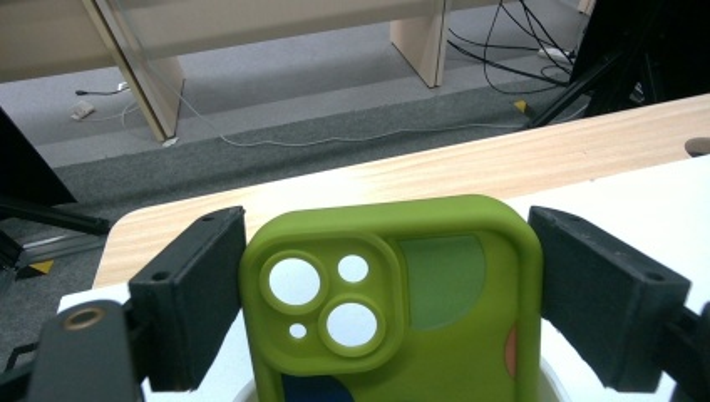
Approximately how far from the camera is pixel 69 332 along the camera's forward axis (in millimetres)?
56

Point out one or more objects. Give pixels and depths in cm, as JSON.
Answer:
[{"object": "green phone case", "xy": [394, 309], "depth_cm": 7.9}]

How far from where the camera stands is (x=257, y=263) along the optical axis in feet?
0.26

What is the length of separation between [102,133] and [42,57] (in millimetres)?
443

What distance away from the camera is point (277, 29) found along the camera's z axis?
1381 millimetres

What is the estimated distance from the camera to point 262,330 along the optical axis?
0.264 ft

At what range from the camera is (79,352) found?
0.05m

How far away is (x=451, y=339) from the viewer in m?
0.08

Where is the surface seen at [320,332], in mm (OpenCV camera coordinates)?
(-7, 28, 79)

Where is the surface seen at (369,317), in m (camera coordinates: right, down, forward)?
(0.003, 0.025, 0.079)

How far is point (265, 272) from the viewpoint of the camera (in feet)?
0.26

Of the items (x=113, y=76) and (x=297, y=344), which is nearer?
(x=297, y=344)

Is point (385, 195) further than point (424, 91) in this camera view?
No

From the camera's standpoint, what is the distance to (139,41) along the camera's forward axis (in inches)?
50.12

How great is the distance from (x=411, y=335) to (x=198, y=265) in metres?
0.05

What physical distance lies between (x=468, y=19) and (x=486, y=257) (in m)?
2.35

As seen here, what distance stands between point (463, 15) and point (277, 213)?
2.21 m

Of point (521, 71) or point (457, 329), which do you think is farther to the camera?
point (521, 71)
